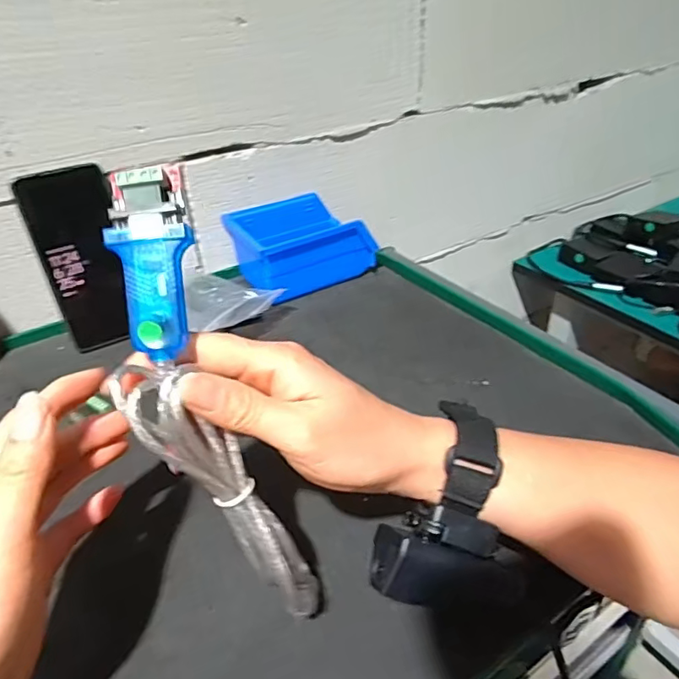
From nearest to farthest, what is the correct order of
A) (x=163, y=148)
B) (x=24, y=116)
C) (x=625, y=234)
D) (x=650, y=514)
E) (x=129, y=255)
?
1. (x=129, y=255)
2. (x=650, y=514)
3. (x=24, y=116)
4. (x=163, y=148)
5. (x=625, y=234)

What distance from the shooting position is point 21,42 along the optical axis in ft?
1.407

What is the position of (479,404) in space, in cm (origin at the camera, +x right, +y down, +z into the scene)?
(12.7, 6.0, 48.6)

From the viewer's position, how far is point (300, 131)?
1.945 feet

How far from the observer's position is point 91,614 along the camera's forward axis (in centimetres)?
28.7

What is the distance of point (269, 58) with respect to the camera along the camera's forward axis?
54.3 centimetres

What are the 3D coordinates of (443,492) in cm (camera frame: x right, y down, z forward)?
(5.1, 7.6, 26.4)

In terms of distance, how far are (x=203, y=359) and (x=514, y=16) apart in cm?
78.6

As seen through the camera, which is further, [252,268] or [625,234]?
[625,234]

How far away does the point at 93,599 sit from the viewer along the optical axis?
0.295m

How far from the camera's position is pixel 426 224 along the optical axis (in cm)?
101.9

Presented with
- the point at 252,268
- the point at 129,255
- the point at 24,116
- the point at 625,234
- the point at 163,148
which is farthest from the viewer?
the point at 625,234

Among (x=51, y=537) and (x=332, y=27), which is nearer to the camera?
(x=51, y=537)

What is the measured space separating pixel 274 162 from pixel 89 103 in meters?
0.192

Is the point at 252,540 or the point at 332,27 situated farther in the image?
the point at 332,27

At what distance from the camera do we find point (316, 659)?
0.888 ft

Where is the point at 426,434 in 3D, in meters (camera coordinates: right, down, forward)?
(0.043, 0.047, 0.265)

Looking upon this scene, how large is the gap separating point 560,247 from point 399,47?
0.451 m

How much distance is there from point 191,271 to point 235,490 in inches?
15.37

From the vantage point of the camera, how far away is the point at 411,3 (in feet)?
1.975

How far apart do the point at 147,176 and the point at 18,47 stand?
1.009ft

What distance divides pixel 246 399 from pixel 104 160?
0.370 meters

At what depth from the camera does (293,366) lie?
0.250m
